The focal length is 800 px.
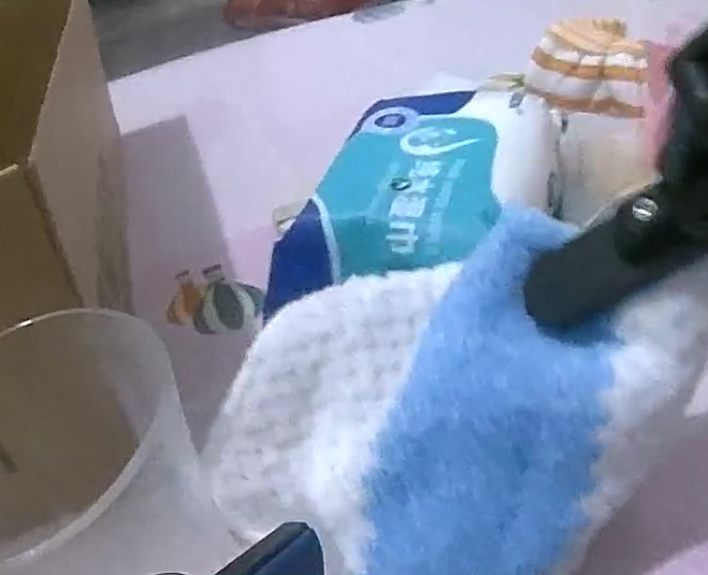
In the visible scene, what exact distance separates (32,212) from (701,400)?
0.195 metres

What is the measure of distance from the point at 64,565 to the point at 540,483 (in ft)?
0.331

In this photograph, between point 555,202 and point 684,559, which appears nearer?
point 684,559

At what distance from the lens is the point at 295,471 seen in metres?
0.191

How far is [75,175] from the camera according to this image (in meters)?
0.252

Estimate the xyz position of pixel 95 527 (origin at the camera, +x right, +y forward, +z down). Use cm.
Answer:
(-4.9, 13.8, 4.2)

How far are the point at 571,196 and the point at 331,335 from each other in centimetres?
14.1

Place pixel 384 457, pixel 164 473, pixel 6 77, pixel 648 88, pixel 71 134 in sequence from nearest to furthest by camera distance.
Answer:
pixel 164 473, pixel 384 457, pixel 71 134, pixel 648 88, pixel 6 77

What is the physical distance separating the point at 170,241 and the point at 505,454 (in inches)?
9.22

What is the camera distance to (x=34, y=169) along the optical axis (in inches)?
7.59

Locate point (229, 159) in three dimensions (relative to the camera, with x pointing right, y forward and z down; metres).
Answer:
(-0.067, 0.421, -0.067)

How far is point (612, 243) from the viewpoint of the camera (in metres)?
0.165

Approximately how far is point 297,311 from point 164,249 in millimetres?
177

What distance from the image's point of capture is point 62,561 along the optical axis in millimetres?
136

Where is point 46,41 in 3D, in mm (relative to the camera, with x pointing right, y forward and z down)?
(-184, 434, -143)

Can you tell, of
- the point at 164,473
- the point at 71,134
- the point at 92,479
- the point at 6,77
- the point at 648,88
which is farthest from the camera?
the point at 6,77

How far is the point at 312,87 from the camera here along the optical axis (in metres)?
0.482

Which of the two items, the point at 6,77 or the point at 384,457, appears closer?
the point at 384,457

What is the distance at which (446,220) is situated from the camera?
0.751ft

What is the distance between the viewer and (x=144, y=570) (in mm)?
152

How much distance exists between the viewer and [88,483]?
21.3 centimetres

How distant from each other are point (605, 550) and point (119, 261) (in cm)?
21.9

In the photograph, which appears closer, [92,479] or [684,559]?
[684,559]
